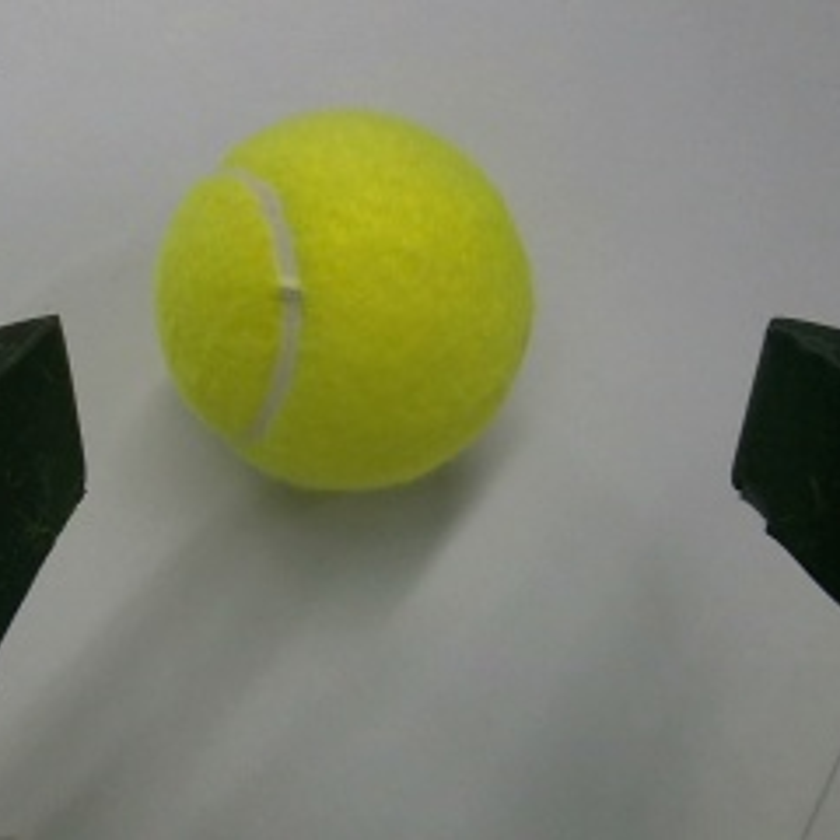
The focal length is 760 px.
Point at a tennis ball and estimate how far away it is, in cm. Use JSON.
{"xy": [341, 288], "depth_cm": 10.6}
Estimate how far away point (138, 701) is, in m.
0.132
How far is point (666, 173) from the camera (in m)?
0.218
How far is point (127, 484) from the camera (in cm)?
15.0
